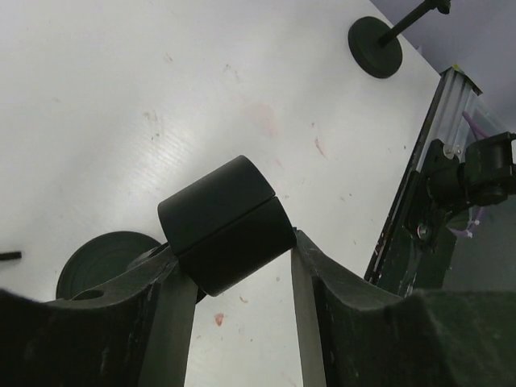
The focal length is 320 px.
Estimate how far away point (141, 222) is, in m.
0.34
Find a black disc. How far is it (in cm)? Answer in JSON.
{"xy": [380, 62], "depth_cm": 54.4}
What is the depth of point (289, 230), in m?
0.12
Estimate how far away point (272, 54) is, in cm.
46.3
